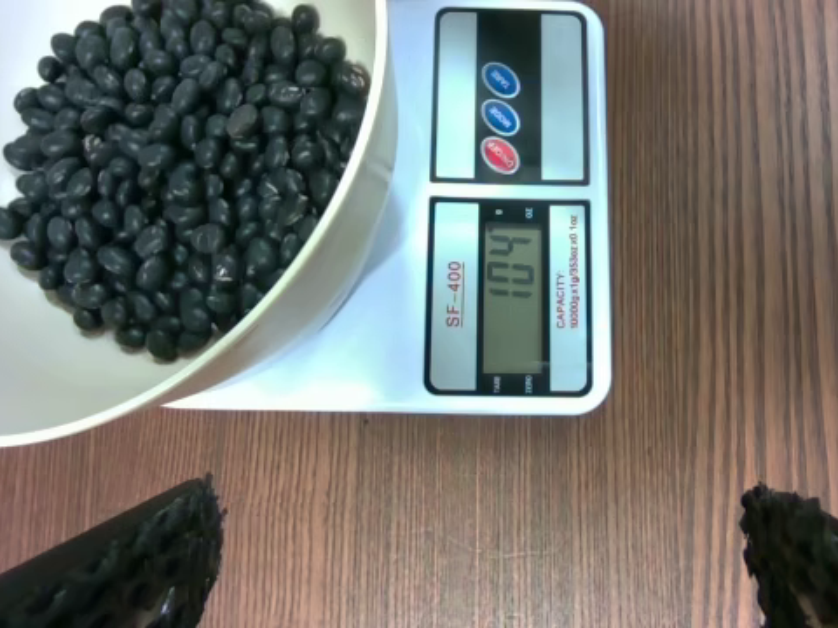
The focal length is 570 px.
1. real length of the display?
approximately 5.2 cm
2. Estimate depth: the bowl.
approximately 15.7 cm
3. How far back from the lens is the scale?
approximately 19.1 cm
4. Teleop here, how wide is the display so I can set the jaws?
approximately 2.0 cm
